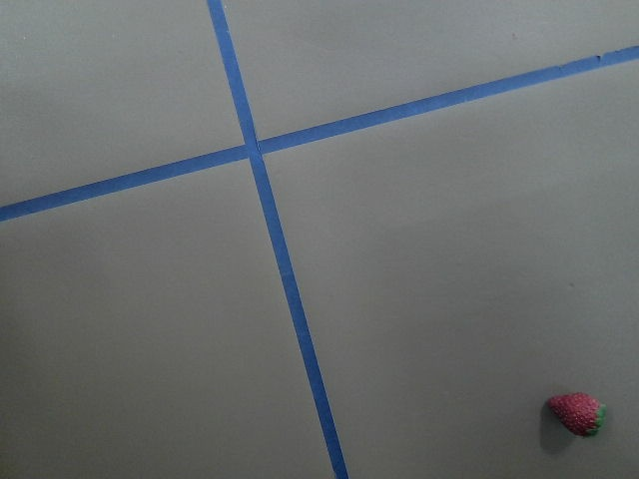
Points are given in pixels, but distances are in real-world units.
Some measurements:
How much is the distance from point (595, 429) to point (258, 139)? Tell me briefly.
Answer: Point (595, 429) and point (258, 139) sit about 31.8 cm from each other.
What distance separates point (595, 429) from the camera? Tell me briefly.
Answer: The camera sees point (595, 429) at a depth of 32.8 cm.
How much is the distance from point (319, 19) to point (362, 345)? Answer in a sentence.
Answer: Point (362, 345) lies at a distance from point (319, 19) of about 24.0 cm.
